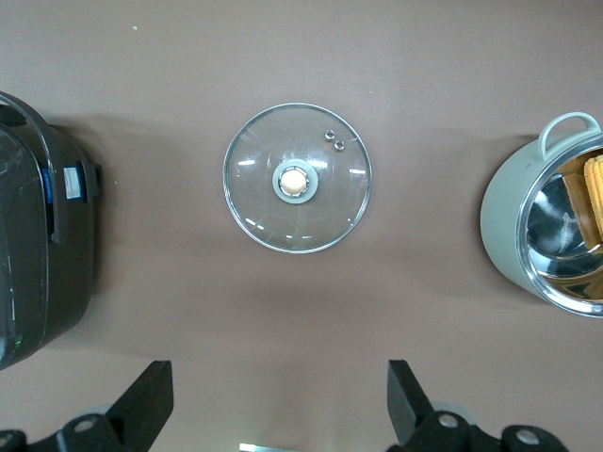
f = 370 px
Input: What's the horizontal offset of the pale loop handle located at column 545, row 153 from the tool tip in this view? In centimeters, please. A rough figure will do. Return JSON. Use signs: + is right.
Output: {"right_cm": 31}
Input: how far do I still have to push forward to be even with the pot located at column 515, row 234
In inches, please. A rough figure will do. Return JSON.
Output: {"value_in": 12}
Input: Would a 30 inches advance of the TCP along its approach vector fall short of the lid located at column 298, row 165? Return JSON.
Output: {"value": false}
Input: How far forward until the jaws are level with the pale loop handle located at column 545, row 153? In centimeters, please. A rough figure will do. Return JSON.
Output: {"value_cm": 30}
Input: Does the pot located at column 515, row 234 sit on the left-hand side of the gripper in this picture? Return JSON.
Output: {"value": false}
